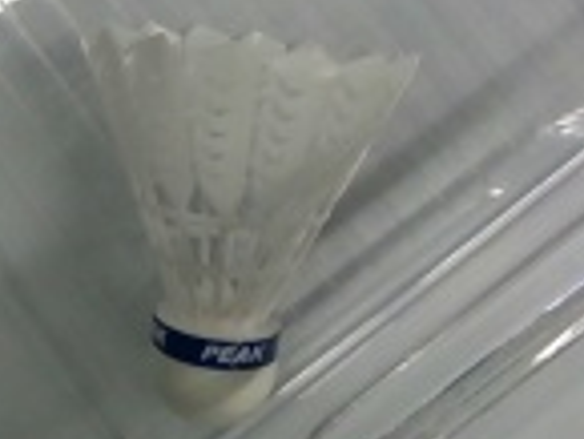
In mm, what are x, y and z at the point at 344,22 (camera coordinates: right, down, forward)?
(12, -46, 203)

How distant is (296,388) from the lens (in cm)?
20.1

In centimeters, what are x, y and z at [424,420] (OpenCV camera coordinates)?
(2.9, 4.4, 20.5)

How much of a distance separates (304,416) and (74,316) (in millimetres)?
56

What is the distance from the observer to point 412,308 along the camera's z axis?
20.4 cm

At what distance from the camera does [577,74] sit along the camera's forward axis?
0.687ft

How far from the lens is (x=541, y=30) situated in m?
0.209

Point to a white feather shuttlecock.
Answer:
(235, 211)

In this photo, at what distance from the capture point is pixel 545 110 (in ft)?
0.684

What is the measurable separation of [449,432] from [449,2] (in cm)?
9.8

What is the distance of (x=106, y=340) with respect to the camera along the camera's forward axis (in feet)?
0.644

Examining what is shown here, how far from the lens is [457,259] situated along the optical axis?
0.675 ft

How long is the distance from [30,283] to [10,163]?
2.8cm

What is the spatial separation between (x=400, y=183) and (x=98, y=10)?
80 mm

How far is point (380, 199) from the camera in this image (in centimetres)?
20.4
